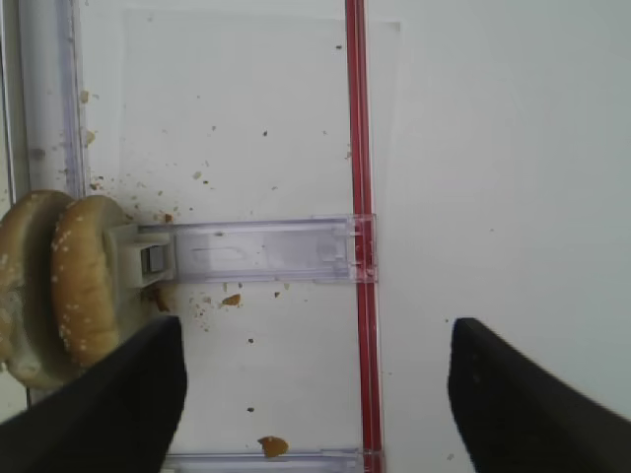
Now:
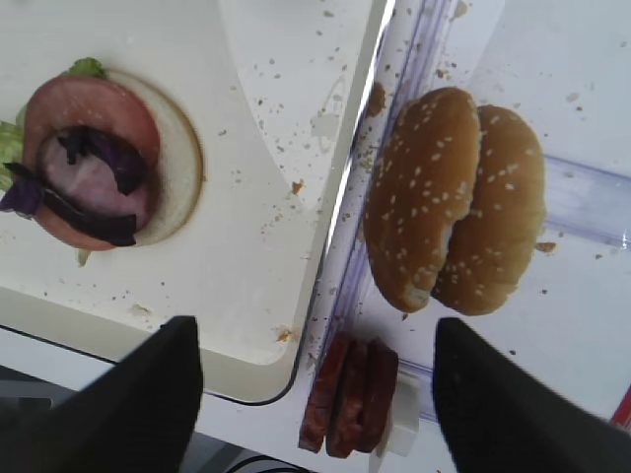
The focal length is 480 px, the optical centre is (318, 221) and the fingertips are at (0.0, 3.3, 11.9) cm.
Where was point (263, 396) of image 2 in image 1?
out of view
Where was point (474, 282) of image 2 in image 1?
[77, 339]
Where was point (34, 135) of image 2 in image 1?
out of view
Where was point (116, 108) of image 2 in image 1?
out of view
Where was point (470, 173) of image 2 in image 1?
[13, 246]
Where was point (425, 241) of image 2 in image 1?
out of view
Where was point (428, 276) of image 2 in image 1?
[2, 343]
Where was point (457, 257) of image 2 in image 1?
[59, 322]
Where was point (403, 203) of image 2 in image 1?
out of view
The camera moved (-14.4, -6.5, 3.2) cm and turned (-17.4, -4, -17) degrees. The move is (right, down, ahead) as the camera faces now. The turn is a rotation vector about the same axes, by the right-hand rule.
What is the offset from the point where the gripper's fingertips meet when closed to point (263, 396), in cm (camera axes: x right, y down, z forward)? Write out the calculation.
Match in image 1: out of view, so can't triangulate
Depth: about 28.4 cm
Right of the camera = (x - centre x) * depth / focal length = (263 - 318) * 28.4 / 480 = -3.3 cm
Down from the camera = (y - centre y) * depth / focal length = (396 - 221) * 28.4 / 480 = 10.4 cm
From the fingertips = (right, down, depth) - fingertips = (-3.3, 10.4, 28.4) - (0.0, 3.3, 11.9) = (-3.3, 7.1, 16.5) cm
Between the fingers? no
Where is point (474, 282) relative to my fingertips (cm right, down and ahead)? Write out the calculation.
Match in image 1: (77, 339)
Lens distortion: small
Corrected for the turn = (77, 339) rotated by (17.4, 4, 17) degrees = (117, 124)
Shift in x = 117 - 474 = -357 px
Pixels from centre = 117 - 318 = -201 px
Depth = (focal length * move right - pixels from centre * move ahead) / shift = (480 * (-14.4) - (-201) * 3.2) / (-357) = (-6912 - (-643.2)) / (-357) = -6268.8 / (-357) = 17.6 cm
Right of the camera = (x - centre x) * depth / focal length = (474 - 318) * 17.6 / 480 = 5.7 cm
Down from the camera = (y - centre y) * depth / focal length = (282 - 221) * 17.6 / 480 = 2.2 cm
From the fingertips = (right, down, depth) - fingertips = (5.7, 2.2, 17.6) - (0.0, 3.3, 11.9) = (5.7, -1.1, 5.7) cm
Between the fingers? no
